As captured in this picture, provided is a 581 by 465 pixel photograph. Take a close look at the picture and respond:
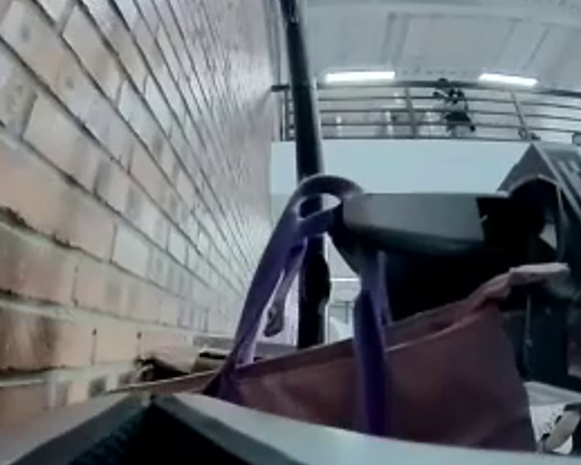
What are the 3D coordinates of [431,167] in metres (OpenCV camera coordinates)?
(1.688, -0.742, 4.162)

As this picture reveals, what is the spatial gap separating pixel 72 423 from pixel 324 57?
21.936 ft

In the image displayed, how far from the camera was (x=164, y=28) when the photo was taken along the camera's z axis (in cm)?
51.9

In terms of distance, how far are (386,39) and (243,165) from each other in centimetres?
561.7

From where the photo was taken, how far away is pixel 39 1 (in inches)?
8.03

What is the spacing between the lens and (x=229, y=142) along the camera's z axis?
118.2 cm

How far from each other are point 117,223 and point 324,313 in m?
0.27

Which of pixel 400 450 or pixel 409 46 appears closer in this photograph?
pixel 400 450

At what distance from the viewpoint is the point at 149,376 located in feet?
1.60

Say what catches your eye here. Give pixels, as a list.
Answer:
- bag [447, 385]

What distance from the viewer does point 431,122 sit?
4447 millimetres

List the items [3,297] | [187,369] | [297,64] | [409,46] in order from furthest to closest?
[409,46], [187,369], [297,64], [3,297]

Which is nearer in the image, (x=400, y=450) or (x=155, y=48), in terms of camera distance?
(x=400, y=450)

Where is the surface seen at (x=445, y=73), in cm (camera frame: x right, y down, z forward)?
(311.9, -294.6, 645.2)

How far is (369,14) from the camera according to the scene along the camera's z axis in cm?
532.3

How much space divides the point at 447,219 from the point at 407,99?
4778 millimetres

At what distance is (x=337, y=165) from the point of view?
13.208ft

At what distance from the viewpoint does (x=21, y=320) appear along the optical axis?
0.684 feet
